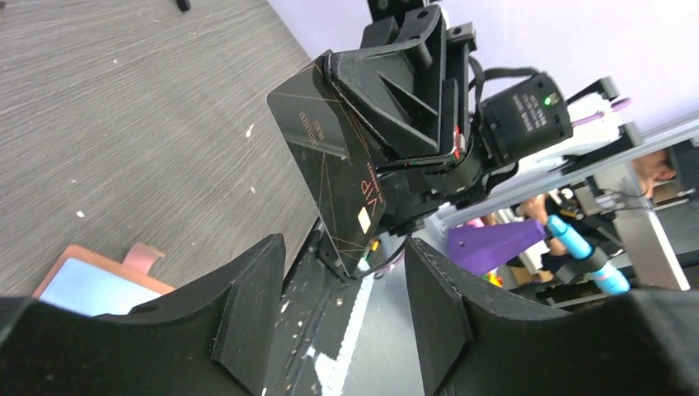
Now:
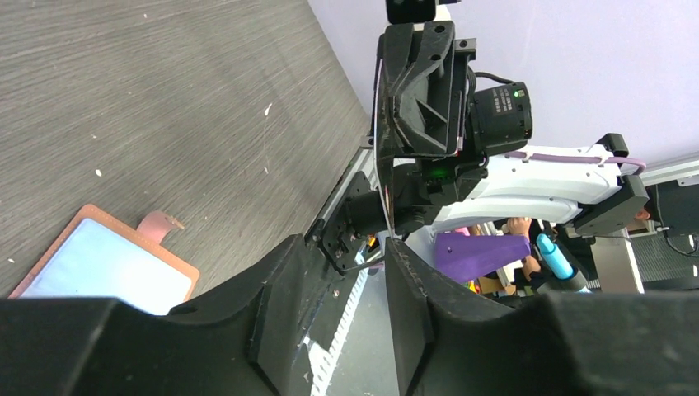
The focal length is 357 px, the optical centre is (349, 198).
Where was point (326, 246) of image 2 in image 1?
[324, 256]
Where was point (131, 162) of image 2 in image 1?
[112, 200]
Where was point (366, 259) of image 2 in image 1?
[371, 264]
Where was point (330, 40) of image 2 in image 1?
[311, 54]
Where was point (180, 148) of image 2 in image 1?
[161, 180]
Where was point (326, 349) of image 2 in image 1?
[334, 358]
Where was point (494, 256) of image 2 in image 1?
[507, 244]
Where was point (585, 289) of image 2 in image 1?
[609, 267]
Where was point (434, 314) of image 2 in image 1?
on the gripper
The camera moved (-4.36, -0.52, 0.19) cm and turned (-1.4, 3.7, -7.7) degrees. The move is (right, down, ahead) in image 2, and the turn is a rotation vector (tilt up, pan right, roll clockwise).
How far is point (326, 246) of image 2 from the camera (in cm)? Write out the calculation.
Match in image 1: (324, 256)
Lens distortion: small
Corrected for the turn = (324, 256) rotated by (1.4, -3.7, 7.7) degrees = (294, 242)
Disparity in x = 294 − 326 = -32 px
Pixels from centre = 294 − 349 = -55 px
Depth = (focal length × move right − pixels from centre × move ahead) / disparity = (357 × (-4.36) − (-55) × 0.19) / (-32) = (-1556.52 − (-10.45)) / (-32) = -1546.07 / (-32) = 48.3 cm
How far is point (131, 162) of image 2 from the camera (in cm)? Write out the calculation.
Match in image 1: (112, 200)
Lens distortion: small
Corrected for the turn = (112, 200) rotated by (1.4, -3.7, 7.7) degrees = (80, 156)
Disparity in x = 80 − 131 = -51 px
Pixels from centre = 80 − 349 = -269 px
Depth = (focal length × move right − pixels from centre × move ahead) / disparity = (357 × (-4.36) − (-269) × 0.19) / (-51) = (-1556.52 − (-51.11)) / (-51) = -1505.41 / (-51) = 29.5 cm
